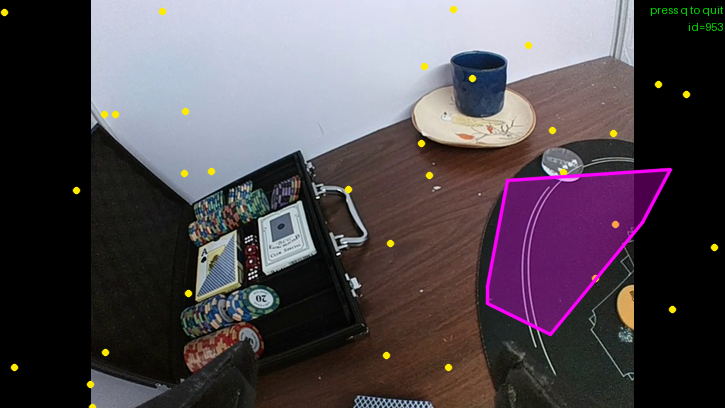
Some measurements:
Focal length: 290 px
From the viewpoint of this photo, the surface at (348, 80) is 0.424 metres away.
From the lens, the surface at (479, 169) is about 0.365 metres away.
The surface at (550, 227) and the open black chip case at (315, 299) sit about 0.267 metres from each other.
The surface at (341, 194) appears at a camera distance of 0.385 metres.
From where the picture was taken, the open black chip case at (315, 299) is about 0.281 metres away.
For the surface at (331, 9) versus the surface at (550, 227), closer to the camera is the surface at (550, 227).
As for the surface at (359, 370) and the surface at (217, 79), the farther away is the surface at (217, 79).
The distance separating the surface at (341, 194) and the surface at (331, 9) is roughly 0.264 metres.
